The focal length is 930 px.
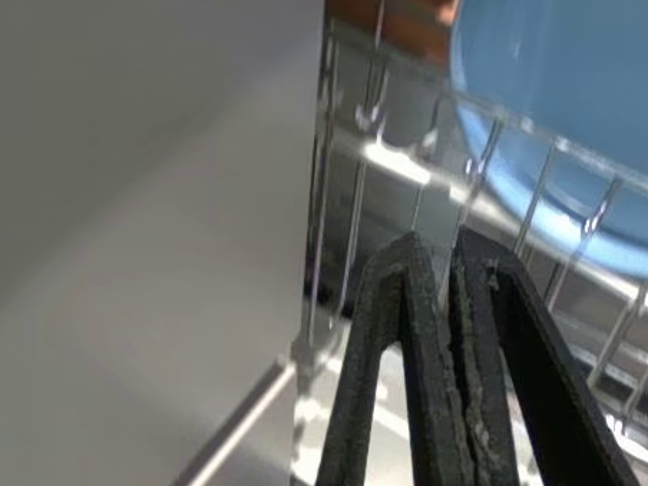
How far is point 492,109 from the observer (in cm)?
48.8

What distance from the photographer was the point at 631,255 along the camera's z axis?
487 millimetres

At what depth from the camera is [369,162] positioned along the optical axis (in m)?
0.55

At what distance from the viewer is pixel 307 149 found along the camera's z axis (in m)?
0.41

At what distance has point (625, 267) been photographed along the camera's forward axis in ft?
1.61

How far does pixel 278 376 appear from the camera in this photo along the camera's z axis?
557 millimetres

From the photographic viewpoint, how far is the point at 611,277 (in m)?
0.50
